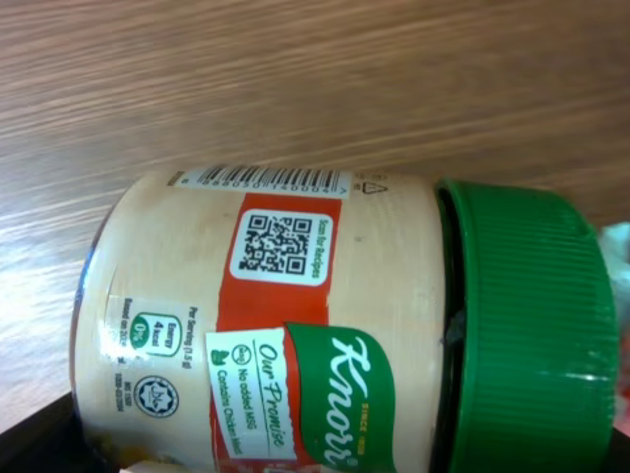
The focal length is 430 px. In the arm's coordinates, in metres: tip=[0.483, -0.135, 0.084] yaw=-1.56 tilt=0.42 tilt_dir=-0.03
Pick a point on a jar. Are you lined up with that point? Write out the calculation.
Jar: at (341, 322)
Going straight down, the gripper lands at: (317, 392)
Error right in the image ≈ 0.003 m
Error up in the image ≈ 0.022 m
Image right, in the arm's axes = (cos(yaw), sin(yaw)) = (cos(-1.56), sin(-1.56)) = (0.011, -1.000)
Image up, in the arm's axes = (-sin(yaw), cos(yaw)) = (1.000, 0.011)
Move = error right × image right + error up × image up = 0.003 × (0.011, -1.000) + 0.022 × (1.000, 0.011) = (0.022, -0.003) m
New position = tip + move = (0.483, -0.135) + (0.022, -0.003) = (0.505, -0.138) m
Distance to move = √(0.022² + (-0.003)²) = 0.022 m
Lined up (within 0.02 m)? 0.022 ≥ 0.02, so no
